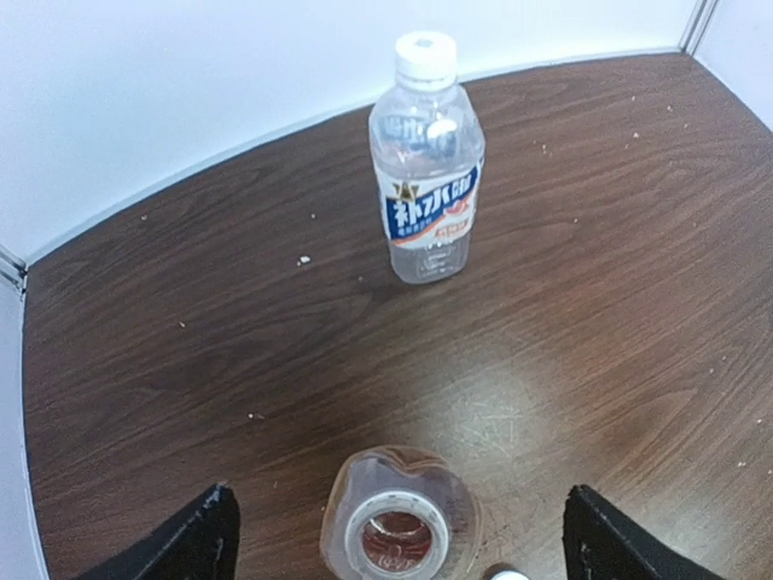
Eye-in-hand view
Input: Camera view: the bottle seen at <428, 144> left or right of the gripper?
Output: right
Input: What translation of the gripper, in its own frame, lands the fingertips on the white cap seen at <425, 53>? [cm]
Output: right: 1.1 cm, then up: 12.5 cm, then forward: 13.9 cm
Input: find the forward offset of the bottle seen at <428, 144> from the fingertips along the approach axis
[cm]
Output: approx. 15.5 cm
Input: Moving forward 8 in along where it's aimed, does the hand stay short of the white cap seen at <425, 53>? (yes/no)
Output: no
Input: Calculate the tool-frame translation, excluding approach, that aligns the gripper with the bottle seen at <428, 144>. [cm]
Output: right: 1.3 cm, then up: 7.9 cm
